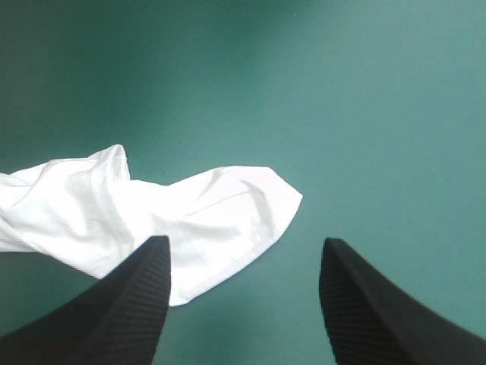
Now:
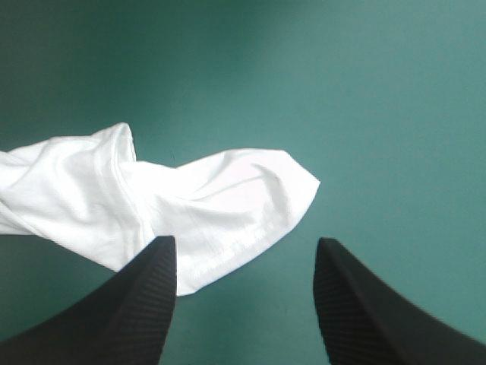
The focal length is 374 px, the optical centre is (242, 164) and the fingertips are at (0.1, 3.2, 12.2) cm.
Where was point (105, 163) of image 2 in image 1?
[101, 182]
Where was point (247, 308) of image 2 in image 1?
[236, 317]
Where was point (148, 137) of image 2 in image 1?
[141, 157]
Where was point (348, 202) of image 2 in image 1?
[330, 213]
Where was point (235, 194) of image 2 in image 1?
[224, 208]
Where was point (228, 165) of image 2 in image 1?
[217, 181]
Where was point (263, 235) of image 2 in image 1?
[251, 246]
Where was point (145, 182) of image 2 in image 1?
[139, 199]
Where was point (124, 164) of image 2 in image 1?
[118, 183]
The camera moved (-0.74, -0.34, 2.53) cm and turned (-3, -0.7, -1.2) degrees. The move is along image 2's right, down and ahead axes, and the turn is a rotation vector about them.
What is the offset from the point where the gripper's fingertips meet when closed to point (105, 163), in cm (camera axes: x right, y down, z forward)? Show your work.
Match in image 1: (101, 182)
Lens distortion: small
Without the rotation = (101, 182) rotated by (3, 0.7, 1.2) degrees = (106, 159)
Disparity in y = 159 - 163 = -4 px, too small to triangulate
Depth ≈ 33.2 cm
Right of the camera = (x - centre x) * depth / focal length = (105 - 242) * 33.2 / 374 = -12.2 cm
Down from the camera = (y - centre y) * depth / focal length = (163 - 164) * 33.2 / 374 = -0.1 cm
From the fingertips = (right, down, depth) - fingertips = (-12.2, -0.1, 33.2) - (0.1, 3.2, 12.2) = (-12.3, -3.3, 21.0) cm
Between the fingers? no
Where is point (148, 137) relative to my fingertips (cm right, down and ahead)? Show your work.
Match in image 1: (141, 157)
Lens distortion: small
Without the rotation = (141, 157) rotated by (3, 0.7, 1.2) degrees = (146, 135)
Disparity in x = 146 - 148 = -2 px, too small to triangulate
Depth ≈ 34.9 cm
Right of the camera = (x - centre x) * depth / focal length = (148 - 242) * 34.9 / 374 = -8.8 cm
Down from the camera = (y - centre y) * depth / focal length = (137 - 164) * 34.9 / 374 = -2.5 cm
From the fingertips = (right, down, depth) - fingertips = (-8.8, -2.5, 34.9) - (0.1, 3.2, 12.2) = (-8.9, -5.7, 22.7) cm
Between the fingers? no
